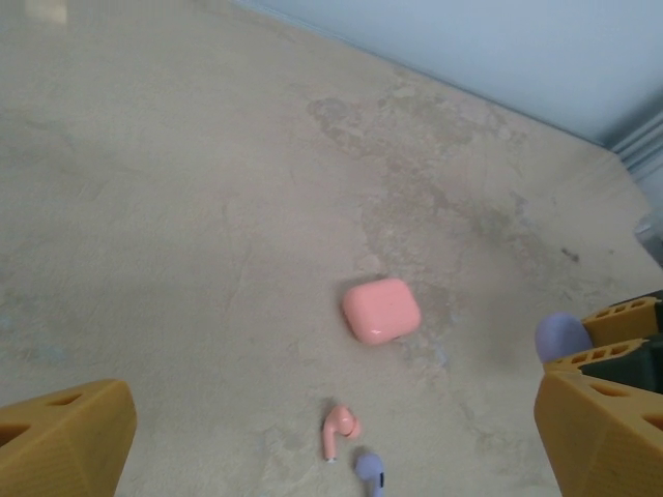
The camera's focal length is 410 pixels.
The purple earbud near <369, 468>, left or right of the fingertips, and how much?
right by 2.4 centimeters

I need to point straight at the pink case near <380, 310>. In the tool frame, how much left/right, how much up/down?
right by 3.6 centimeters; down by 9.7 centimeters

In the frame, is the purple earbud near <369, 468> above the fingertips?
no

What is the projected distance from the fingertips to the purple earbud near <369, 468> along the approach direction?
8.8 centimeters

